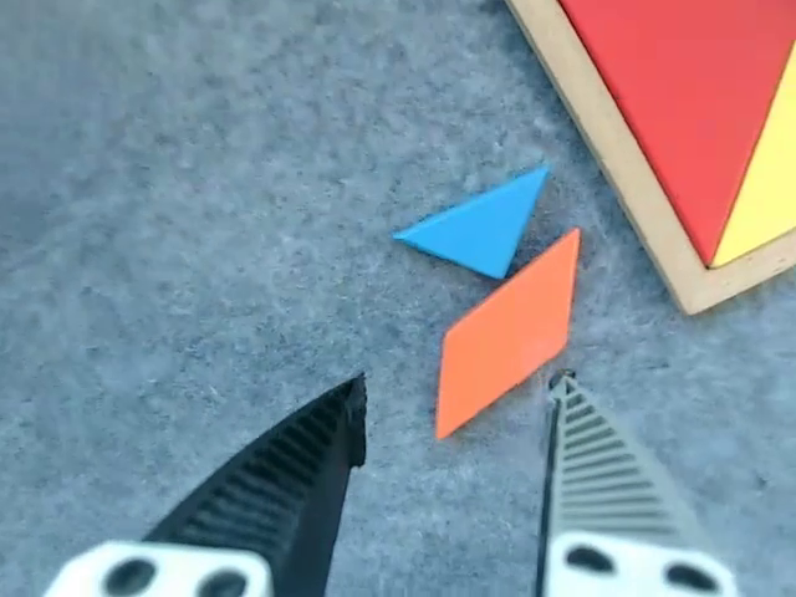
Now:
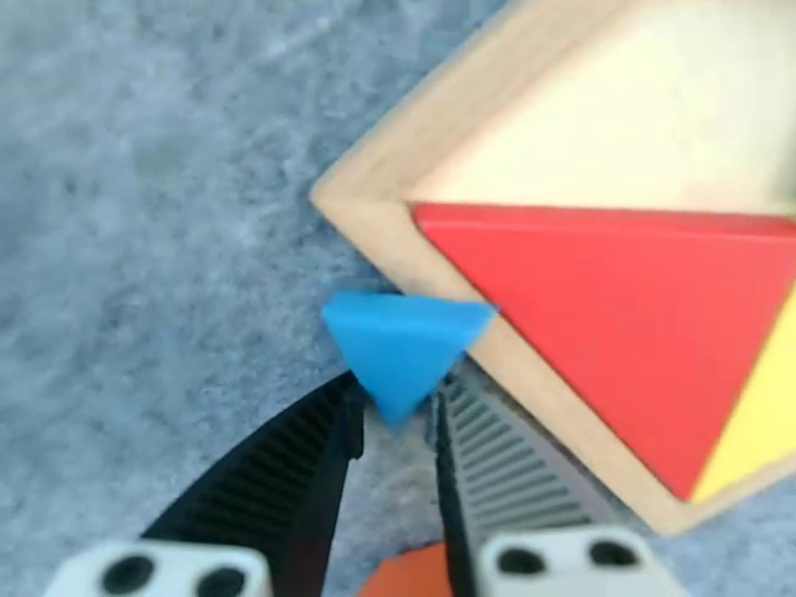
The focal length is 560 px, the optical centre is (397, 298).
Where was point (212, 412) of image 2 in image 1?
[350, 112]
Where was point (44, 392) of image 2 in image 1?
[248, 72]
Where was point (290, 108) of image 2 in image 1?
out of view
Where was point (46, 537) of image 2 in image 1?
[195, 212]
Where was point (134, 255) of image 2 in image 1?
out of view
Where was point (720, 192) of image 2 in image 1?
out of view
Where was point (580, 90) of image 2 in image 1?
out of view
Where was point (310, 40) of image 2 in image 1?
out of view
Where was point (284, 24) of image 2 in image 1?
out of view
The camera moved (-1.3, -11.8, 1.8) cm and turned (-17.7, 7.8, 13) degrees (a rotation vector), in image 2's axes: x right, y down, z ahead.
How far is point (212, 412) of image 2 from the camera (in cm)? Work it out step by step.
Match in image 1: (350, 112)
Lens distortion: small
With the camera's turn undone = (350, 112) rotated by (17.7, -7.8, -13) degrees = (185, -88)
Parallax in y = -88 - 412 = -500 px
Pixels from centre = -88 - 298 = -386 px
Depth = (focal length · move down - pixels from centre · move ahead) / parallax = (560 · (-11.8) - (-386) · 1.8) / (-500) = (-6608 - (-694.8)) / (-500) = -5913.2 / (-500) = 11.8 cm
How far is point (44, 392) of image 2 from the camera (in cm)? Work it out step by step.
Match in image 1: (248, 72)
Lens distortion: small
With the camera's turn undone = (248, 72) rotated by (17.7, -7.8, -13) degrees = (39, -124)
Parallax in y = -124 - 392 = -516 px
Pixels from centre = -124 - 298 = -422 px
Depth = (focal length · move down - pixels from centre · move ahead) / parallax = (560 · (-11.8) - (-422) · 1.8) / (-516) = (-6608 - (-759.6)) / (-516) = -5848.4 / (-516) = 11.3 cm
